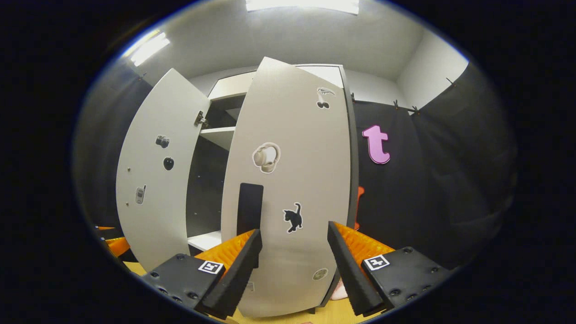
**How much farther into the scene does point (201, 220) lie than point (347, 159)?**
7.5 inches.

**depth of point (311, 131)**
11.1 inches.

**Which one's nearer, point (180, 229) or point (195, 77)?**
Point (180, 229).

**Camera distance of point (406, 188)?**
25.9 inches.

